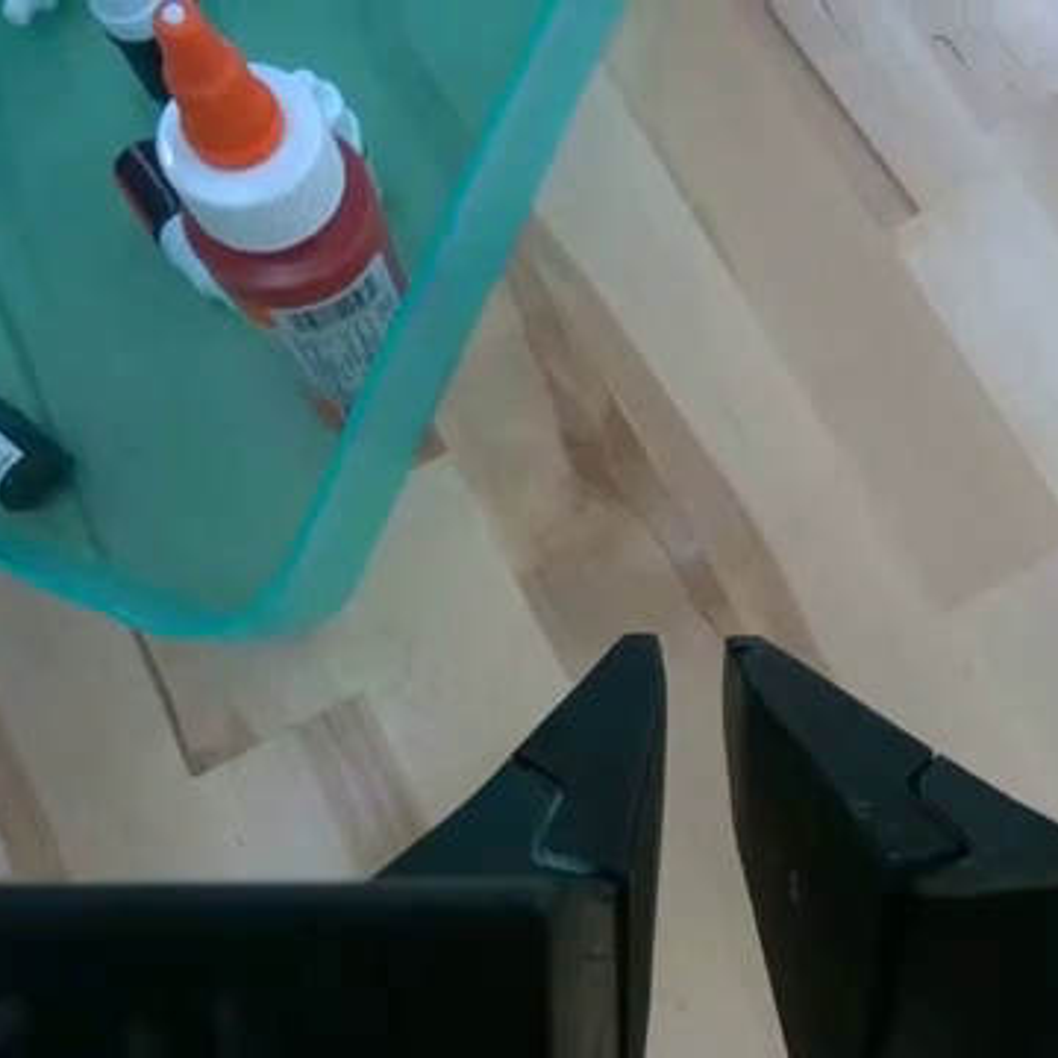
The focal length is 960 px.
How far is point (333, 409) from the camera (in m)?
0.244
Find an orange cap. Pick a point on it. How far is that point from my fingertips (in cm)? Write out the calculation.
Where the fingertips would meet: pixel (712, 691), depth: about 10.9 cm
Orange cap: pixel (227, 101), depth: about 14.5 cm
Forward = object depth - fingertip depth = 14.5 - 10.9 = 3.6 cm
Right of the fingertips: about -7.0 cm
Down from the fingertips: about -8.4 cm
Total distance = sqrt(forward^2 + right^2 + down^2) = sqrt(3.6^2 + (-7.0)^2 + (-8.4)^2) = 11.5 cm
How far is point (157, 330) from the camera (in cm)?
24.8
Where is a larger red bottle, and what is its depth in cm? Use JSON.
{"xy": [286, 224], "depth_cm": 15.7}
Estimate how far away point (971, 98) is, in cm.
27.5
